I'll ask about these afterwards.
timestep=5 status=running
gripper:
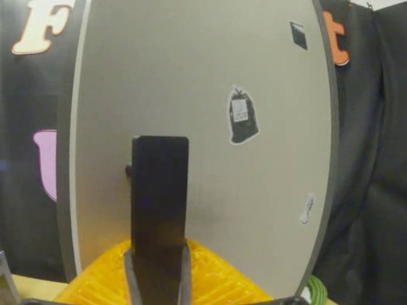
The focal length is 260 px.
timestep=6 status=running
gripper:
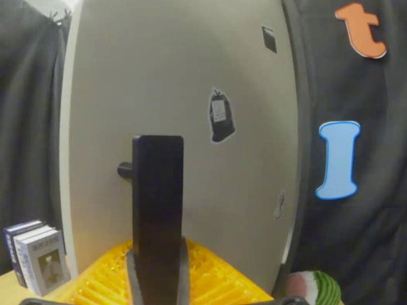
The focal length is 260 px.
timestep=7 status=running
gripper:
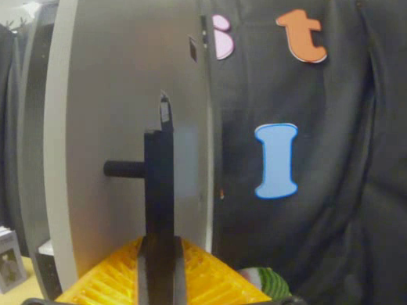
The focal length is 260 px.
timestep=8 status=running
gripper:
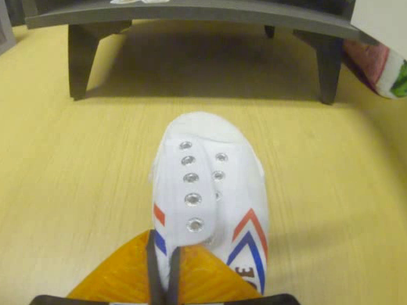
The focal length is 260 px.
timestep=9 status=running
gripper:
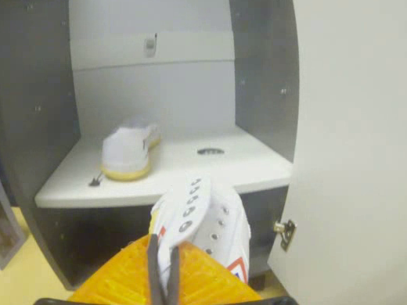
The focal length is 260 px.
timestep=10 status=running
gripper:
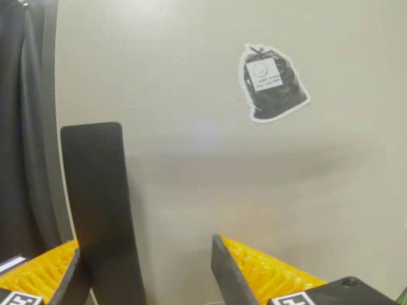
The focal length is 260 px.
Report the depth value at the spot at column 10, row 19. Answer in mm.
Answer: 606
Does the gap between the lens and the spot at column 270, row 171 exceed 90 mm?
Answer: yes
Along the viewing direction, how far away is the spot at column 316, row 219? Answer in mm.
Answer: 167
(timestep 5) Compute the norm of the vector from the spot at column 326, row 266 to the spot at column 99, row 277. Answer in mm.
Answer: 1133
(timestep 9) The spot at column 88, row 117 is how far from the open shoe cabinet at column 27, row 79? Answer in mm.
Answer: 239
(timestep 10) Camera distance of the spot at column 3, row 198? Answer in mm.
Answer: 530
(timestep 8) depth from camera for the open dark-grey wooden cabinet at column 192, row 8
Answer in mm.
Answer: 183
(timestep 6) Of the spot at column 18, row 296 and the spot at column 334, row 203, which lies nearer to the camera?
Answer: spot at column 18, row 296
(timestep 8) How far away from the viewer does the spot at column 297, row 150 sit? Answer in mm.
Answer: 252
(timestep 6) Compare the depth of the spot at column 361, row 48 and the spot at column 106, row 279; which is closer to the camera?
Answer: spot at column 106, row 279
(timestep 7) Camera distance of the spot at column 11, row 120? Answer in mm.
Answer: 865
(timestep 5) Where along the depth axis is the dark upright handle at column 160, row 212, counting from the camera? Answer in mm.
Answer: 122
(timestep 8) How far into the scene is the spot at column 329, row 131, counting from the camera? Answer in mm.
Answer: 277
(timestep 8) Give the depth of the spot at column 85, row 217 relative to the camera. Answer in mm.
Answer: 186
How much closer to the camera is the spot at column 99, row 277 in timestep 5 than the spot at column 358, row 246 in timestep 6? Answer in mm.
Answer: 676
